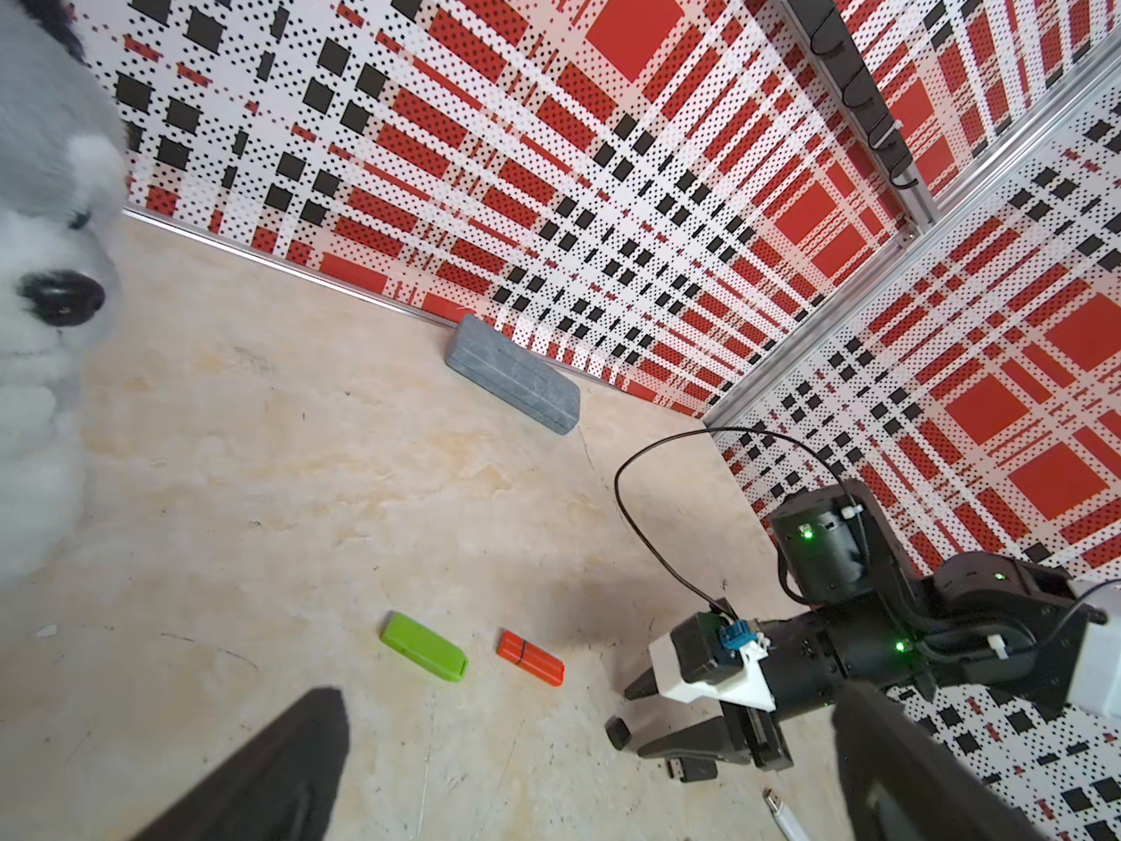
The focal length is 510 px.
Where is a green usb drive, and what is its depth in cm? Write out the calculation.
Location: (409, 639)
Edges: (387, 624), (464, 672)
Size in pixels = √((464 - 387)² + (672 - 624)²) = 91 px
Physical size ≈ 5.8 cm
Distance from the camera = focal length · physical size / size in pixels = 510 · 5.8 / 91 = 32.5 cm
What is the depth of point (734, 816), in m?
0.419
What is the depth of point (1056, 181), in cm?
69.3
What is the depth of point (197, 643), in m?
0.263
